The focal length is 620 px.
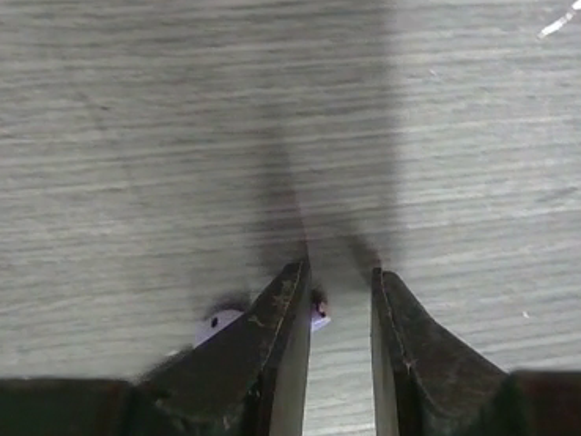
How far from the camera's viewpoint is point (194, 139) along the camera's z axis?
0.135 m

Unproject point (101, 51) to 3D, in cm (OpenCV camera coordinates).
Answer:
(-3.7, -3.3, 12.6)

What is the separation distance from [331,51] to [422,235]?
0.050m

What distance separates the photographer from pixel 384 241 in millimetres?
148

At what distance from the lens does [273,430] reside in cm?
8.9

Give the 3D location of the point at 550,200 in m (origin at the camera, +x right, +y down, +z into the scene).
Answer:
(0.063, -0.004, 0.145)

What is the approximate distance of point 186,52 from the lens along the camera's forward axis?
12.7 centimetres

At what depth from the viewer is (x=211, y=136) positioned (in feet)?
0.442

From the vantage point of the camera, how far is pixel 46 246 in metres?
0.144

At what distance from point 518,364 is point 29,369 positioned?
0.419 feet

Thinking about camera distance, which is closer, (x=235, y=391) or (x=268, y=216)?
(x=235, y=391)

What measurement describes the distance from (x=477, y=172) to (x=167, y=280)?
0.254 ft

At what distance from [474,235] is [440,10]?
0.179 feet

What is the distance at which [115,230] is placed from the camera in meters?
0.143

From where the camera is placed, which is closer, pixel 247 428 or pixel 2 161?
pixel 247 428

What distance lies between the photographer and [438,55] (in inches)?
5.07

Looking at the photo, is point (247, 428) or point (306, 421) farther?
point (306, 421)
